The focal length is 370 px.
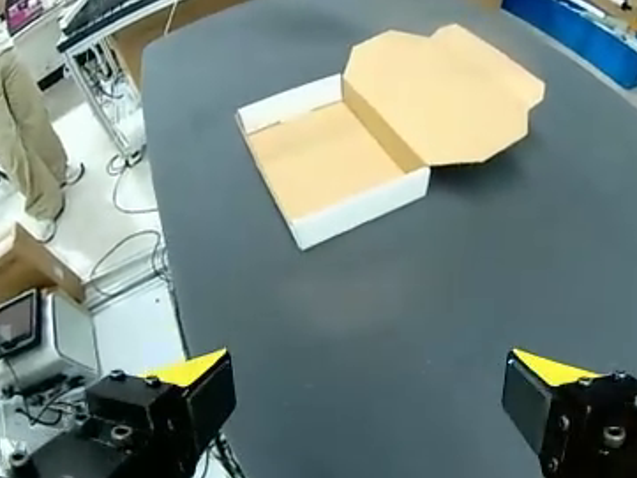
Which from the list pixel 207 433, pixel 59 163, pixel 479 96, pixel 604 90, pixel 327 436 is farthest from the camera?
pixel 59 163

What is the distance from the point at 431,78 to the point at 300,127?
6.63 inches

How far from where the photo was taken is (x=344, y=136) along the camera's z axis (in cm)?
42.6

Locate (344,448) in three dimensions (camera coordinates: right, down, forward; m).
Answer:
(0.015, 0.158, 0.248)

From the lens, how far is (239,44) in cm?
61.6

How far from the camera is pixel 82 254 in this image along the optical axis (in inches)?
55.04

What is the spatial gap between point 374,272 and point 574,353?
0.194 meters

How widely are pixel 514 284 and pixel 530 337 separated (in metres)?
0.052

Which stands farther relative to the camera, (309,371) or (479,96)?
(479,96)

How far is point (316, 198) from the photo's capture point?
380mm

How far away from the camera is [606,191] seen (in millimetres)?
332

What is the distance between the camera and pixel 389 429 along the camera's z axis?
0.825 ft

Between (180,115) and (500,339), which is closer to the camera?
(500,339)

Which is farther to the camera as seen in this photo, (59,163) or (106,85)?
(106,85)

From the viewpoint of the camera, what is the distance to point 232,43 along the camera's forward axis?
24.61 inches

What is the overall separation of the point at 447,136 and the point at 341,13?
0.472 meters

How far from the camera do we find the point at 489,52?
0.370 meters

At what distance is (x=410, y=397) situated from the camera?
10.32 inches

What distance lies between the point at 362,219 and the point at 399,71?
0.634ft

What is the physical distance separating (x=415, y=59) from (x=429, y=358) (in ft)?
1.123

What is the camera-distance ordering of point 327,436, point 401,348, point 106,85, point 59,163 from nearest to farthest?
point 327,436 → point 401,348 → point 59,163 → point 106,85

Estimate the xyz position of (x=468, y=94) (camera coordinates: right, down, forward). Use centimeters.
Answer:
(15.9, -15.8, 35.7)

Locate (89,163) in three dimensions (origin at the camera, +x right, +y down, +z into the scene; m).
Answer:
(-1.293, -0.402, 1.755)
